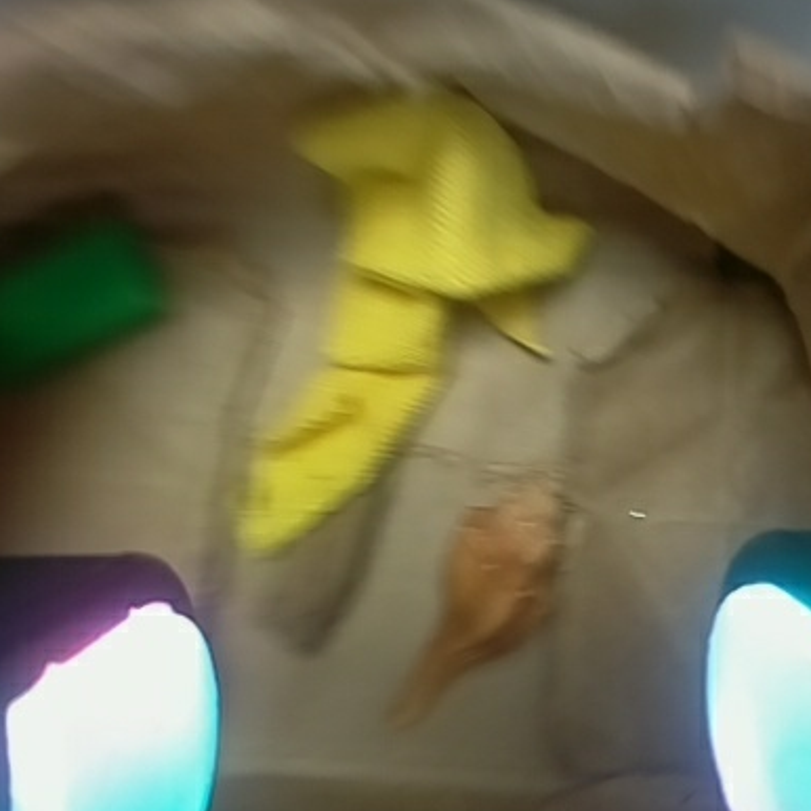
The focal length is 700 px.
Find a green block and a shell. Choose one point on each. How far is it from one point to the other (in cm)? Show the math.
Green block: at (57, 295), depth ≈ 20.2 cm
Shell: at (494, 576), depth ≈ 18.7 cm
Gap in the image plane ≈ 14.9 cm
Depth gap = 20.2 − 18.7 = 1.5 cm
Straight-line distance = √(gap in the image plane² + depth gap²) = √(14.9² + 1.5²) = 15.0 cm
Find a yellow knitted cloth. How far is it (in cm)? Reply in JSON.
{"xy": [410, 265], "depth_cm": 18.3}
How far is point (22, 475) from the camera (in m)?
0.210
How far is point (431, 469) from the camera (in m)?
0.213
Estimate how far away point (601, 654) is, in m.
0.202
